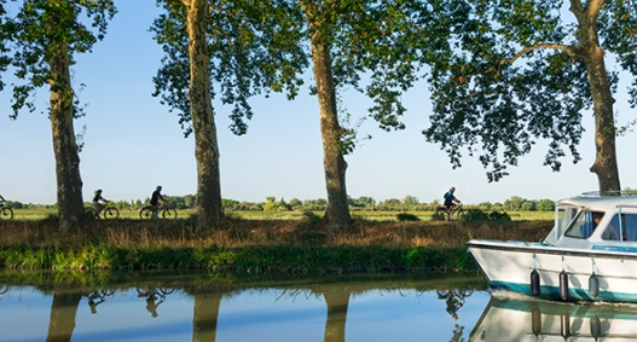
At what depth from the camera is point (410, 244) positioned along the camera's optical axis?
20359 millimetres

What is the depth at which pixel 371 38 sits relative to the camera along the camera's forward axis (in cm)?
2129

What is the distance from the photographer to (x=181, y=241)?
2045 cm

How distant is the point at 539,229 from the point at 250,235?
10877mm

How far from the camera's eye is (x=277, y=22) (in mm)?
23694

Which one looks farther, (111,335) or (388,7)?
(388,7)

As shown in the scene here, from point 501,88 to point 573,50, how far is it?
12.4 ft

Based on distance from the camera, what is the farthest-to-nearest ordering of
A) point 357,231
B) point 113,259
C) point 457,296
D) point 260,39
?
point 260,39, point 357,231, point 113,259, point 457,296

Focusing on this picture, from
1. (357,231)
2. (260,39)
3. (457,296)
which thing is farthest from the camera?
(260,39)

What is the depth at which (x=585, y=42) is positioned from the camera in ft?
70.9

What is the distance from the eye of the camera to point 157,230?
73.1ft

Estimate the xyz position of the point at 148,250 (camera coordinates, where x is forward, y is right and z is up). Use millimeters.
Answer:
(19010, -4989, -2346)

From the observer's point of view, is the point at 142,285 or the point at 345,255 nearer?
the point at 142,285

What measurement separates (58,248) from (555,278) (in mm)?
14052

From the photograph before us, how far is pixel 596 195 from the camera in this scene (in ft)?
50.2

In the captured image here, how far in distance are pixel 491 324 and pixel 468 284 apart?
540 cm

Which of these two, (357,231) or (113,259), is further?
(357,231)

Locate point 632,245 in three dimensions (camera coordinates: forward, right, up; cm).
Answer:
(1361, 683, -163)

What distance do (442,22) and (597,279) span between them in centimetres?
1241

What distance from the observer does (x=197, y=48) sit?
22125mm

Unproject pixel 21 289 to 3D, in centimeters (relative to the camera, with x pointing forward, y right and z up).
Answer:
(1470, -669, -267)

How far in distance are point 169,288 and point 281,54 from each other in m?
13.7

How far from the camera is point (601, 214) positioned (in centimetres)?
1424
